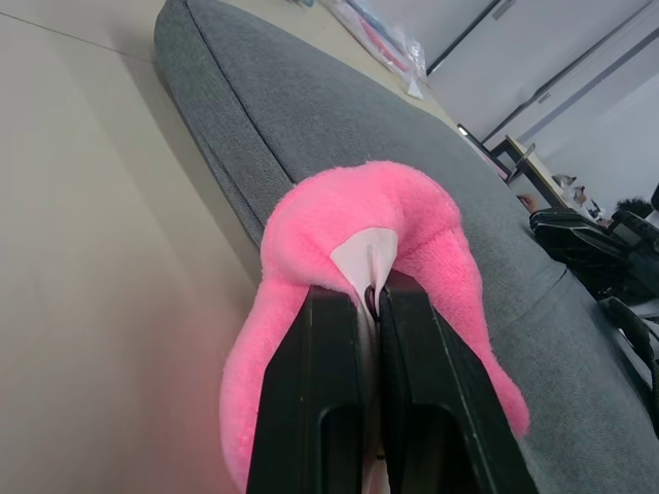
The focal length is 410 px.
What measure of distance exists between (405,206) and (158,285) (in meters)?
0.085

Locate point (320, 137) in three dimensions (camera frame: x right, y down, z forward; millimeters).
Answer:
(-3, -46, 173)

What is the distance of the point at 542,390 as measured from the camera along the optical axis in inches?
6.30

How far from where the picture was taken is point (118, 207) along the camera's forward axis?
14.2cm

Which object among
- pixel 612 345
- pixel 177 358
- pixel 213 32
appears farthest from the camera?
pixel 612 345

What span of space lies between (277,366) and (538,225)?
261 millimetres

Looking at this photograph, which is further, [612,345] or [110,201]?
[612,345]

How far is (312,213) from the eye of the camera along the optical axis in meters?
0.088

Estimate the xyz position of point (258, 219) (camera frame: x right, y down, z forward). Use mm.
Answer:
(-26, -10, 154)

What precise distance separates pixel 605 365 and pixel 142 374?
0.227 meters

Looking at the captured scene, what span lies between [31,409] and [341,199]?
86 millimetres

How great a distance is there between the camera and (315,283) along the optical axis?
0.083 m

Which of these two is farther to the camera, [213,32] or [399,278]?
[213,32]

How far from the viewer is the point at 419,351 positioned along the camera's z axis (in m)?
0.064

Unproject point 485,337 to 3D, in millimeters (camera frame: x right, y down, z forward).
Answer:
(39, 23, 100)

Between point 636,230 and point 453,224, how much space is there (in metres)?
0.238

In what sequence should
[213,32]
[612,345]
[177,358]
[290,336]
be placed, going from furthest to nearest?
[612,345], [213,32], [177,358], [290,336]

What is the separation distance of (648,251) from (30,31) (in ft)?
1.182

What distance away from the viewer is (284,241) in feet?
0.285

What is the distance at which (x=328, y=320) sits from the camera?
0.069 metres

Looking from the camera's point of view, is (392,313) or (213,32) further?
(213,32)

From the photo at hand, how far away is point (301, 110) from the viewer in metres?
0.176

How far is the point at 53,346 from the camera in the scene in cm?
10.3
